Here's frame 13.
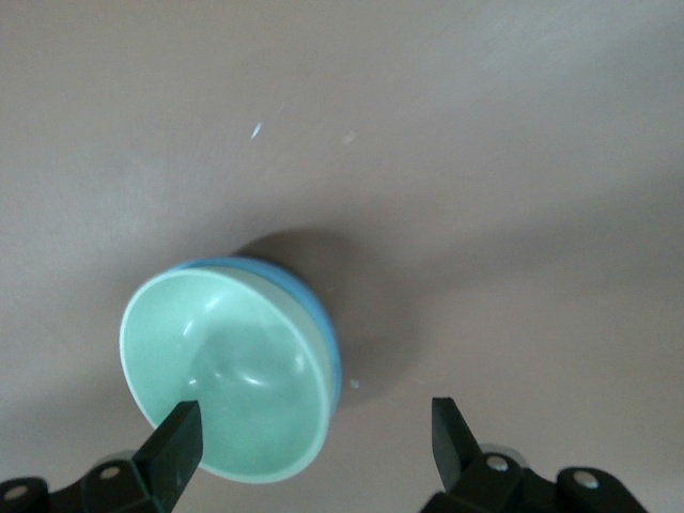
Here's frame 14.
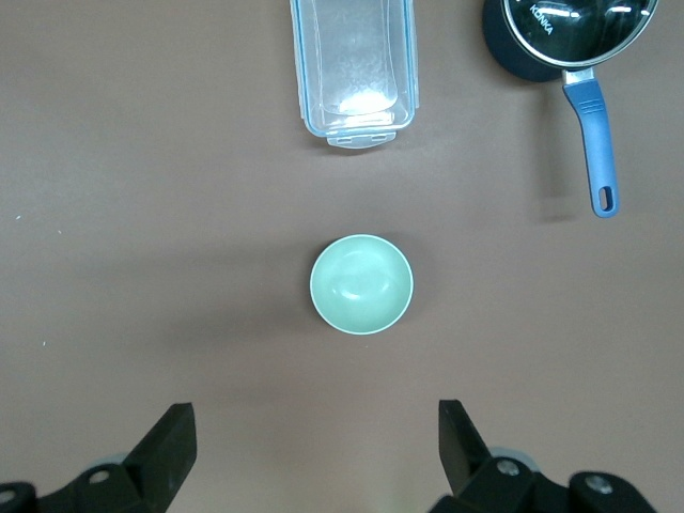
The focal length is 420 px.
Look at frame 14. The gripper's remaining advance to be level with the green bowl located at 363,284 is 42.8 cm.
